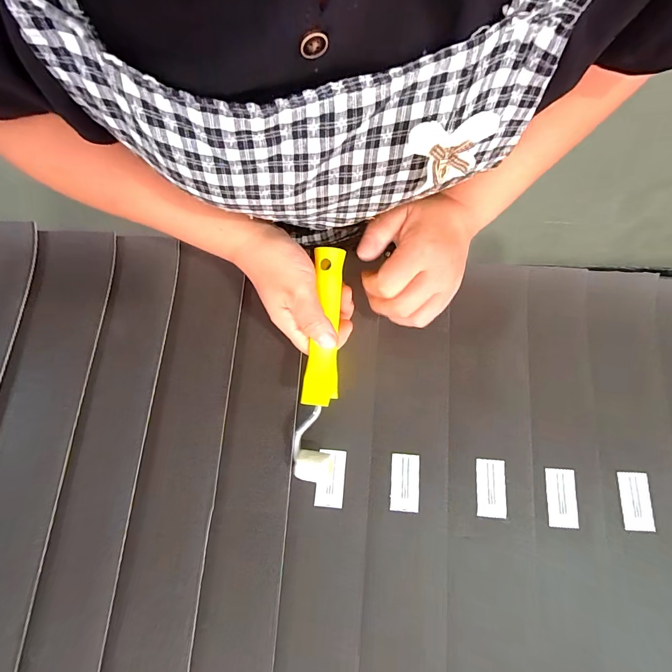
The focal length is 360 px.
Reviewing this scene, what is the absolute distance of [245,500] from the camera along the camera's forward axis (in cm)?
33.4

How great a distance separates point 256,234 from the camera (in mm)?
281

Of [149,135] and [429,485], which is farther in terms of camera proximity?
[429,485]

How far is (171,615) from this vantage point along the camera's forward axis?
1.026 feet

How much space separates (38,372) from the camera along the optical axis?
1.196 feet

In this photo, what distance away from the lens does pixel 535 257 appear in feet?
4.16

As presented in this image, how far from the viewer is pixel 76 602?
0.31m

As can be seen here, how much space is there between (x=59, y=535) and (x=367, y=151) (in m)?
0.41

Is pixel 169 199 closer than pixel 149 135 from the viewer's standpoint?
No

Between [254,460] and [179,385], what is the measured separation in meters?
0.11

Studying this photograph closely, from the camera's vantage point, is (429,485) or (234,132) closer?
(234,132)

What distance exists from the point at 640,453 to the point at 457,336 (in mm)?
203

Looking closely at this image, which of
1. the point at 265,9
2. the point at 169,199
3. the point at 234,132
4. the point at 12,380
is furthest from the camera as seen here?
the point at 12,380

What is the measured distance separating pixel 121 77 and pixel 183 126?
0.03 metres

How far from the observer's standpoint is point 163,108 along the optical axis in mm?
168

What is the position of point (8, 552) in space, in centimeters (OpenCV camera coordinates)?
(-29.0, 19.2, 32.0)

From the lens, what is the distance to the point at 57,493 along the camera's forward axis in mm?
332

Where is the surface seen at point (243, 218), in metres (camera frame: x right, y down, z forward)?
(-0.072, -0.092, 0.280)

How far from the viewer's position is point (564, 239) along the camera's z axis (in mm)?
1283

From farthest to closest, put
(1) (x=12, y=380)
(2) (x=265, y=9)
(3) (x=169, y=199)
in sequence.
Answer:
(1) (x=12, y=380)
(3) (x=169, y=199)
(2) (x=265, y=9)

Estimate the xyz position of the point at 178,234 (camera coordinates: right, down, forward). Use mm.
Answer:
(-133, -85, 303)

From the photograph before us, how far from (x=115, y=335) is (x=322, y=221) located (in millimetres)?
254

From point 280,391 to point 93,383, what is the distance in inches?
7.37
